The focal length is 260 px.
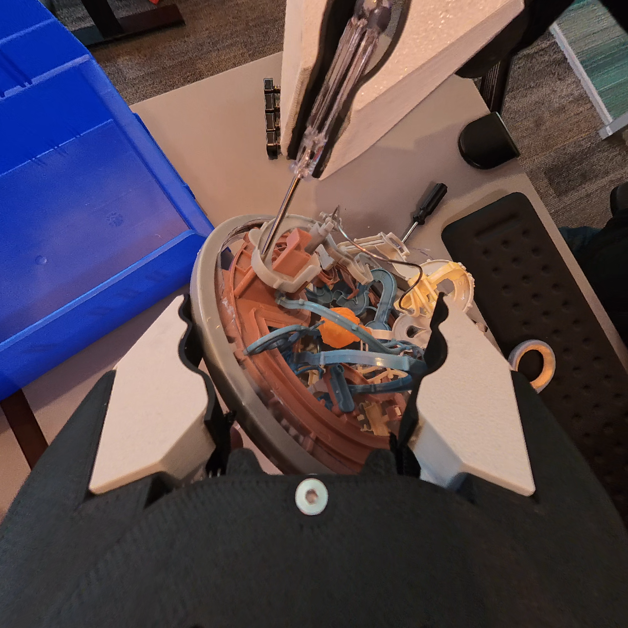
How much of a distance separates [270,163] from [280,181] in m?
0.02

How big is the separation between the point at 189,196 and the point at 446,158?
11.33 inches

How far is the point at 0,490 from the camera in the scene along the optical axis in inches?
9.04

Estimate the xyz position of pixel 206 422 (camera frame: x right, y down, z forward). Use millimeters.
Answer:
(-27, 28, 68)

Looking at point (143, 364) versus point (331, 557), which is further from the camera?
point (143, 364)

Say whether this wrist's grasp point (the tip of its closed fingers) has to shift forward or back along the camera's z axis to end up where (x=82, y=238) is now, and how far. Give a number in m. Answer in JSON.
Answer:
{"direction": "forward", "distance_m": 0.104}

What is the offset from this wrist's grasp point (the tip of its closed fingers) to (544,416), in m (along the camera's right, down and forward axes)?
(0.059, 0.042, -0.084)

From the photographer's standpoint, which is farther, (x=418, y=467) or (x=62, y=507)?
(x=418, y=467)

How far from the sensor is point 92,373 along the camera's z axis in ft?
0.81

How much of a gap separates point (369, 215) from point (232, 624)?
1.008ft

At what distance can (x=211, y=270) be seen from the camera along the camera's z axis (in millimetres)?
125

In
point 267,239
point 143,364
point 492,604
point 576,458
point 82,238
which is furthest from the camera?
point 82,238

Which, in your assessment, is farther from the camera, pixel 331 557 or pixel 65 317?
pixel 65 317

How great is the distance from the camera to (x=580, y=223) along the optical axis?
121.1cm

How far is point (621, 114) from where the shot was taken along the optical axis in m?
1.30

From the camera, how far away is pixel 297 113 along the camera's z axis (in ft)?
0.28

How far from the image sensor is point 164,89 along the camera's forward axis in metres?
1.07

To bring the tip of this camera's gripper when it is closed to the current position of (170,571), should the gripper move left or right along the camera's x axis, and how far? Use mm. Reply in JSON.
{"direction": "left", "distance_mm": 22}

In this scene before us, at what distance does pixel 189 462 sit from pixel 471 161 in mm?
390

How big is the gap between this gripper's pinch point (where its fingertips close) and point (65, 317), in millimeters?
156

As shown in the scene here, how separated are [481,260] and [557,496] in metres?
0.28

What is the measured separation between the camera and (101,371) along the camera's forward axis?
0.25 meters

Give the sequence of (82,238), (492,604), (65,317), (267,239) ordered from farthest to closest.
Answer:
(82,238) → (65,317) → (267,239) → (492,604)

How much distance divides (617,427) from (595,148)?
1698mm

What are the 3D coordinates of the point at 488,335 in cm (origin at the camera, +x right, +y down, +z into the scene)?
(19.2, 2.4, 29.0)

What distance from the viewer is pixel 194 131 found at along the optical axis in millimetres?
281

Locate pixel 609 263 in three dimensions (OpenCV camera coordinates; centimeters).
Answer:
(38.1, -6.5, 33.9)
